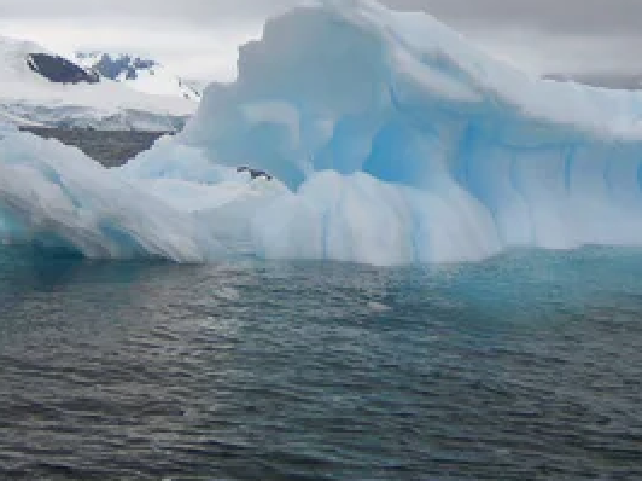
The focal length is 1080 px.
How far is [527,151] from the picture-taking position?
30.1 meters

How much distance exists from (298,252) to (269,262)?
3.60 ft

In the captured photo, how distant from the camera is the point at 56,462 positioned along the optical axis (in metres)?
11.0

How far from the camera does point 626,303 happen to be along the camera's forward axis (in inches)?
829

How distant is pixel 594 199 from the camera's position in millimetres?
31629

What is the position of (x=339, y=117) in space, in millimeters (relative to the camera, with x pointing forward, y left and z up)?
(29943, -508, 3432)

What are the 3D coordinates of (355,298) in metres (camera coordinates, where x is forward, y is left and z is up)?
(21.13, -0.69, -1.11)

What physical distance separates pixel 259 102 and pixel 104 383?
55.3 feet

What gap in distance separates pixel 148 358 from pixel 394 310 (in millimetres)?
5702

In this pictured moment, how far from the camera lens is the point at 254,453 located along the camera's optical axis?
1140 centimetres

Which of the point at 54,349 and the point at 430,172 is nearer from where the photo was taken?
the point at 54,349

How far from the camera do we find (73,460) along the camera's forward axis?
11040mm

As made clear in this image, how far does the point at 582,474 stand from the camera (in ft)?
35.3

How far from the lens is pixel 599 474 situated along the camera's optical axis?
10765 millimetres

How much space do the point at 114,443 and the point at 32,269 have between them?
45.2 ft

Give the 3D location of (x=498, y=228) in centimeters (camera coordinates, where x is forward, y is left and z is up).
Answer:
(3014, -496, 34)

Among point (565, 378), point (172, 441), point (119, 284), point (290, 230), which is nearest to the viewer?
point (172, 441)

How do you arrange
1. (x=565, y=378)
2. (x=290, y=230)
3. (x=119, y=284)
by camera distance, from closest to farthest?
(x=565, y=378)
(x=119, y=284)
(x=290, y=230)

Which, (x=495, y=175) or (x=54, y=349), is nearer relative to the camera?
(x=54, y=349)

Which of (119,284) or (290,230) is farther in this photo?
(290,230)

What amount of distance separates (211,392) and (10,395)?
2.42 meters

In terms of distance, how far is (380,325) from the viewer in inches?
725

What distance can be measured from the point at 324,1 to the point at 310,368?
46.0ft
